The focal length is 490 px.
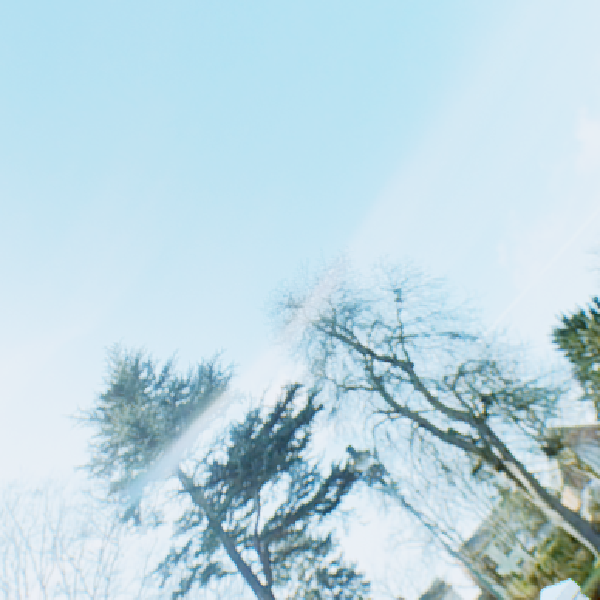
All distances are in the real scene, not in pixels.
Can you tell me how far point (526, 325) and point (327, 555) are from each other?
36025 millimetres

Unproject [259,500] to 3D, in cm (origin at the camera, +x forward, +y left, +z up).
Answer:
(6554, 576, -2522)

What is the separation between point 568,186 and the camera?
5999 centimetres

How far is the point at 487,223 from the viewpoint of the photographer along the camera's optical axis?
6368 cm

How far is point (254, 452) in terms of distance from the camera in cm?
6689

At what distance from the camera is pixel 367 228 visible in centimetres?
6758

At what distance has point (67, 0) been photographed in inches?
2193

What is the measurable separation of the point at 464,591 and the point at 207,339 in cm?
4083

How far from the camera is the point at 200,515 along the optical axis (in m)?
64.4

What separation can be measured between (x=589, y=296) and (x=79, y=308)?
62.4 m

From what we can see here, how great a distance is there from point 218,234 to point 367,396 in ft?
96.5

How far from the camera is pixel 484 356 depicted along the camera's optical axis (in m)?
64.2

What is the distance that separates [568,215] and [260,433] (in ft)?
149

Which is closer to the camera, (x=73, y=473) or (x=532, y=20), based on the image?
(x=532, y=20)

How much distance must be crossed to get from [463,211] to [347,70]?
2305 centimetres

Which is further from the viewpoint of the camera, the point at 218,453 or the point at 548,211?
the point at 218,453

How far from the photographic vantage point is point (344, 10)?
5983 cm

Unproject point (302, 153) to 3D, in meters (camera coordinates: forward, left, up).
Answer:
(66.39, 0.01, 20.04)

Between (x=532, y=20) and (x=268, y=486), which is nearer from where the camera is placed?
(x=532, y=20)

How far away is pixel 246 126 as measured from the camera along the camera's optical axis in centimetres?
6583

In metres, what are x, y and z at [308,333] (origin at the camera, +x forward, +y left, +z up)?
(69.03, -0.66, -4.23)
